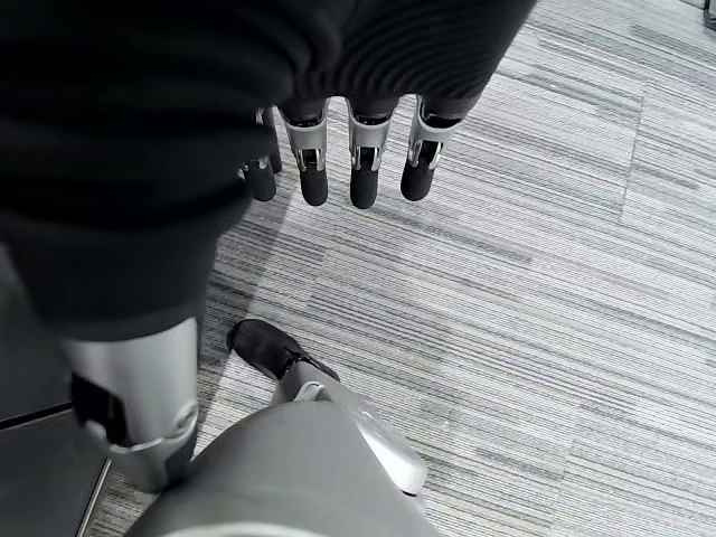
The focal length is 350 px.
> Is the point at [227, 276] nearer the camera than the point at [389, 510] is? (yes/no)
No.
> If I drew a straight line from the point at [712, 279] to the point at [665, 385], how long would it be in centimeters?
Somewhere around 20 cm.
> What's the camera's distance to the point at [573, 109] in centimeters?
60 cm, roughly.
> What's the camera's distance to the point at [712, 279] in centimeters?
Its depth is about 56 cm.
> What's the depth of the point at [604, 201] in this frame in centimeters?
It's roughly 58 cm from the lens.
> What is the distance between the camera and the point at [665, 385] in centimeters?
Approximately 54 cm.
> The point at [241, 285]: less than 20 cm from camera? (yes/no)
No.
